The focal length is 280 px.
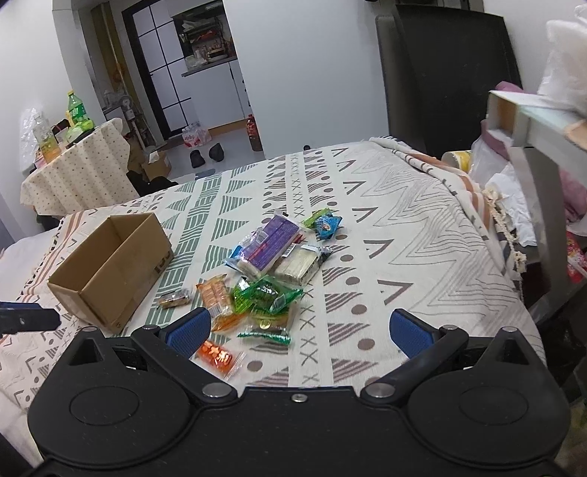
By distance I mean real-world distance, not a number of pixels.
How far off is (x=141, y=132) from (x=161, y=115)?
332 millimetres

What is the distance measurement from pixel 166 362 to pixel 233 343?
0.266 metres

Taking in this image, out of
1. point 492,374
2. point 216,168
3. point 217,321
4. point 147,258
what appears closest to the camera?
point 492,374

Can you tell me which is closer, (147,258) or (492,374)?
(492,374)

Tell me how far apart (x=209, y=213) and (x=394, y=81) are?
21.76 inches

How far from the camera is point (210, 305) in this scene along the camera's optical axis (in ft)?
1.128

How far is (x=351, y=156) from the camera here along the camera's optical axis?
0.597 m

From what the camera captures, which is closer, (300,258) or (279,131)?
(300,258)

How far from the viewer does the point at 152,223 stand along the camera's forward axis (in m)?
0.435

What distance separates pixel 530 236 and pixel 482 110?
375mm

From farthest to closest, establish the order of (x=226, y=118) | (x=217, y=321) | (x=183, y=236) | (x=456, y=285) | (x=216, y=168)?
1. (x=226, y=118)
2. (x=216, y=168)
3. (x=183, y=236)
4. (x=217, y=321)
5. (x=456, y=285)

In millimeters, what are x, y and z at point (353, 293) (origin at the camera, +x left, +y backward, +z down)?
(-73, -331, 67)

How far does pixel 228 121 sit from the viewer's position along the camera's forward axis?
8.793 feet

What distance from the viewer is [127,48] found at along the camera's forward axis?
92.61 inches

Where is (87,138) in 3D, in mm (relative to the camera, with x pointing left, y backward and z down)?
(830, -842, -405)

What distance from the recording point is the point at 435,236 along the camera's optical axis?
1.117 ft

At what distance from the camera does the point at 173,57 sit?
2.553 metres

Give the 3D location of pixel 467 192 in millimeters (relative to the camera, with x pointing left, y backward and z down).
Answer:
(-258, -354, -69)

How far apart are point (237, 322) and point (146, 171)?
217.2 centimetres

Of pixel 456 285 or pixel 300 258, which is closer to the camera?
pixel 456 285

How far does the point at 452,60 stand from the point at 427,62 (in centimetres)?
7.9

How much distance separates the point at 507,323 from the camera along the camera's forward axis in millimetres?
221

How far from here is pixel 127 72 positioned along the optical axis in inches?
99.77
